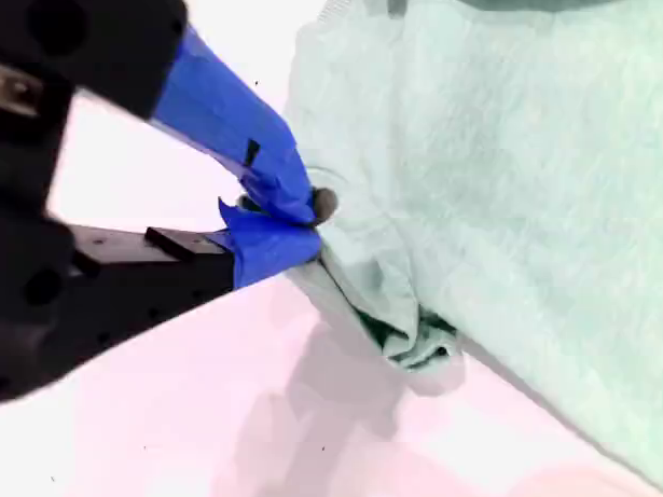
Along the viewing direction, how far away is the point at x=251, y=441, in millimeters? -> 201 millimeters
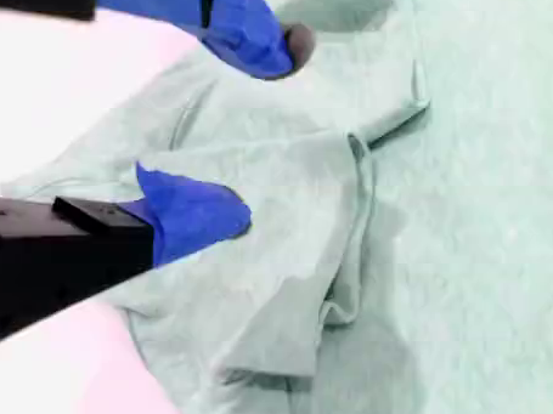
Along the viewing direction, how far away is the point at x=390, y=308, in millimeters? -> 164 millimeters
